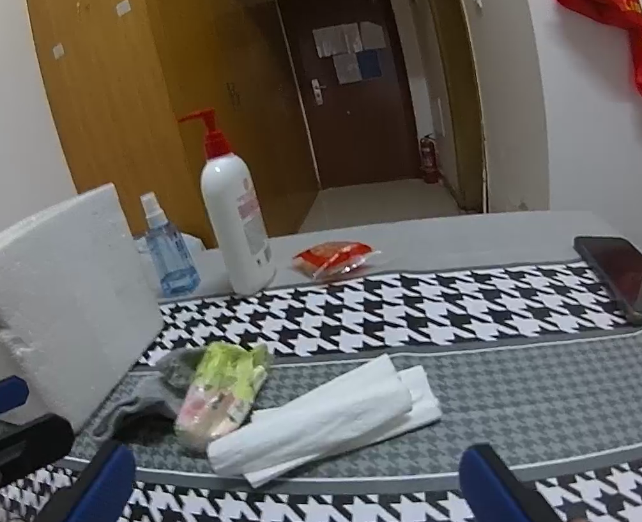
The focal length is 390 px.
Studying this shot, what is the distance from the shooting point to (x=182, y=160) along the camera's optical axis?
1408mm

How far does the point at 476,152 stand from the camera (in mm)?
2564

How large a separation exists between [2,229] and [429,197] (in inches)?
117.01

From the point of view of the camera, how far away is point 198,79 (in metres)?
1.544

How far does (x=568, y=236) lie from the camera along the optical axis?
16.14 inches

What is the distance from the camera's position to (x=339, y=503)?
17.2 centimetres

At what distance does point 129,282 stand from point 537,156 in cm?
136.3

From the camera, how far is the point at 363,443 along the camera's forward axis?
203mm

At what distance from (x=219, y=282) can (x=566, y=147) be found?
1.209 meters

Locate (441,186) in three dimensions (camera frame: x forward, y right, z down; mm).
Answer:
(3427, 1094, -702)

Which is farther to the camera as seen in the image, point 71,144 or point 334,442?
point 71,144

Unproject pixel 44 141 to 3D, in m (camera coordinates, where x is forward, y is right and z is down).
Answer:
(1.303, -1.137, -0.568)

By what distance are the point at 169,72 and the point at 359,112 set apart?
2.597m

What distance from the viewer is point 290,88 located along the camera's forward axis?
331.5 centimetres

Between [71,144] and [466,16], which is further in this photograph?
[466,16]

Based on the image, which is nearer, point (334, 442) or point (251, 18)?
point (334, 442)

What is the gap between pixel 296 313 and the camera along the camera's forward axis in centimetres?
35.8
